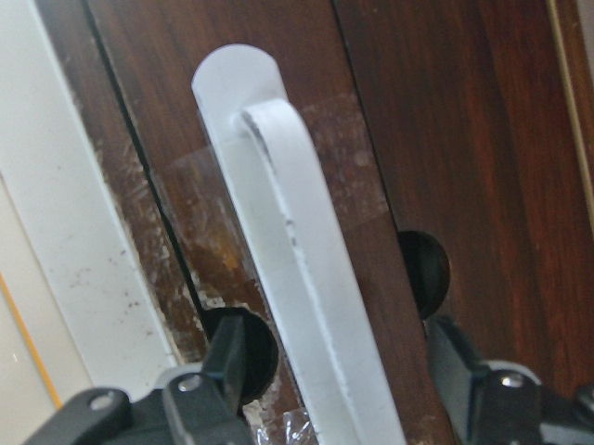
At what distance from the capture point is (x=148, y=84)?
0.140 metres

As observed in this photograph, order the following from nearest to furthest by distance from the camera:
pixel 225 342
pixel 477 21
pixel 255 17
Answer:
pixel 225 342, pixel 255 17, pixel 477 21

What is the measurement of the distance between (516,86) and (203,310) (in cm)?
15.5

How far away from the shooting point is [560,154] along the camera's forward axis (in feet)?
0.628

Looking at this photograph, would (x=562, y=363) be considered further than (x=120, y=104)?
Yes

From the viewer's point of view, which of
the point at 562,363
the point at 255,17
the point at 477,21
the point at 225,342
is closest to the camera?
the point at 225,342

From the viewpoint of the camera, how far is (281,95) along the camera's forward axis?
14.9 centimetres

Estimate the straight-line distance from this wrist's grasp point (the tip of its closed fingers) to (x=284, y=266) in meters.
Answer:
0.031

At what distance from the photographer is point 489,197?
18.3 cm

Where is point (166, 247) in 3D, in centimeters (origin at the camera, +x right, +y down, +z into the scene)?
(-4.6, 0.9, 14.4)

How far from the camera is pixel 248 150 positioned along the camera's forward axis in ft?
0.465

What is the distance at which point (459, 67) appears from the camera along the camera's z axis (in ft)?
0.572

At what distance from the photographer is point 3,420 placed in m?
0.140

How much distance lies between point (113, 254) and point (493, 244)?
0.493 ft

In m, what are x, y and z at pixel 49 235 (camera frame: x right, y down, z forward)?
(-0.082, 0.005, 0.139)

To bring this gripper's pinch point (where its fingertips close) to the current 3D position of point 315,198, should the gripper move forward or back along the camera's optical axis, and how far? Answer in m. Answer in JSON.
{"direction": "back", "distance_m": 0.037}

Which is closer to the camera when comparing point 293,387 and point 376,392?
point 376,392

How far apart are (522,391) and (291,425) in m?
0.092

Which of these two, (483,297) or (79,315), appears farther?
(483,297)

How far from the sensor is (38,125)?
135mm

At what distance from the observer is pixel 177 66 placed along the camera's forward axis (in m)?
0.142

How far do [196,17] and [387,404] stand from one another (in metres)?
0.139

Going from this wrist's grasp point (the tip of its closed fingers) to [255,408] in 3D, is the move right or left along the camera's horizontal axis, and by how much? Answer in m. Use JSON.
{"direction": "left", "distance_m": 0.029}

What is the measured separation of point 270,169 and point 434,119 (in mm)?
85

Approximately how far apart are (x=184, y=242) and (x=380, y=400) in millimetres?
81

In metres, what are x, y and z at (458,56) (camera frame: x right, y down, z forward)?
(0.062, -0.066, 0.174)

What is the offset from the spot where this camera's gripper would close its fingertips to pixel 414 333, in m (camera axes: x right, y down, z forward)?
(0.034, 0.008, 0.019)
